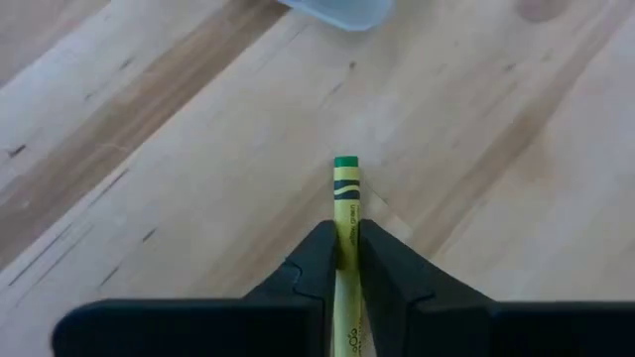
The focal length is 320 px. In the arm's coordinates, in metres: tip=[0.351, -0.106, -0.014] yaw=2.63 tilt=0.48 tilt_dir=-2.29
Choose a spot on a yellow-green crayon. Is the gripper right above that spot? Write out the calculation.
Yellow-green crayon: pixel (345, 198)
Where the gripper would land: (349, 237)
Offset right in the image ≈ -0.002 m
Offset up in the image ≈ 0.012 m
Image right, in the arm's axes = (cos(yaw), sin(yaw)) = (cos(2.63), sin(2.63)) = (-0.872, 0.490)
Image up, in the arm's axes = (-sin(yaw), cos(yaw)) = (-0.490, -0.872)
Move = offset right × image right + offset up × image up = -0.002 × (-0.872, 0.490) + 0.012 × (-0.490, -0.872) = (-0.004, -0.011) m
Goal = tip + move = (0.351, -0.106) + (-0.004, -0.011) = (0.347, -0.117) m
Distance to move = √((-0.004)² + (-0.011)²) = 0.012 m
Lined up (within 0.02 m)? 0.012 < 0.02, so yes
